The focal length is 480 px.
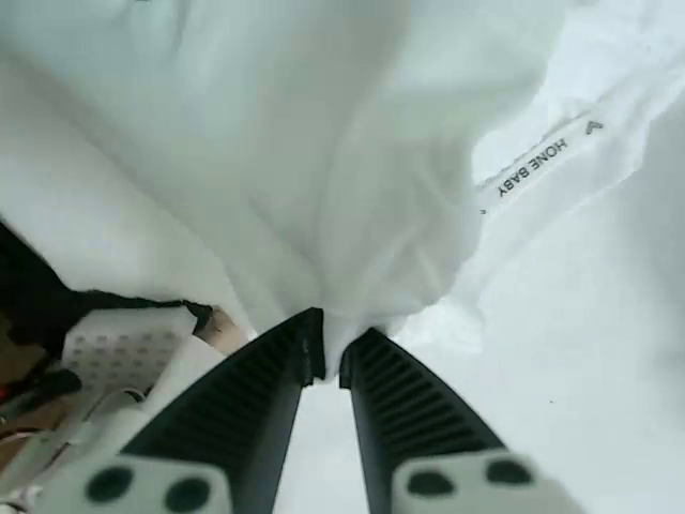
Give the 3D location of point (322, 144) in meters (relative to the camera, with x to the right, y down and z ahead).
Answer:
(-0.011, -0.041, 0.175)

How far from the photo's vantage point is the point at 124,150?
0.619ft

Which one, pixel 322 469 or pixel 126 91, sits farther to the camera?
pixel 322 469

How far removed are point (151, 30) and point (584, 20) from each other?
5.53 inches

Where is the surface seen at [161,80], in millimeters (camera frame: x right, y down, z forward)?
(-68, -62, 170)

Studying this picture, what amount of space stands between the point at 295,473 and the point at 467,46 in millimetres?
237

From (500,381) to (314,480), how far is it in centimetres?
12.5

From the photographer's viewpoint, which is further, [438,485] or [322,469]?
[322,469]

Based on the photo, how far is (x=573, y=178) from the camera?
17.1cm

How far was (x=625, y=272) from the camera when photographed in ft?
0.642

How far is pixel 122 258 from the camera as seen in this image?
21.5 cm

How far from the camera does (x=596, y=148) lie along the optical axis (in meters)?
0.165

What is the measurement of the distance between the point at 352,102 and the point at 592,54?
3.07 inches

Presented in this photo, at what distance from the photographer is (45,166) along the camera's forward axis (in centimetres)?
19.8

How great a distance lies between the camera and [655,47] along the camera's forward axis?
0.155 meters

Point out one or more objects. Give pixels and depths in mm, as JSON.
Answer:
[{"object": "white shirt", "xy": [299, 160], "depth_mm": 179}]

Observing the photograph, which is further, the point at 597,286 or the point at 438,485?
the point at 597,286

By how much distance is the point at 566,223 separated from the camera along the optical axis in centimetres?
18.8
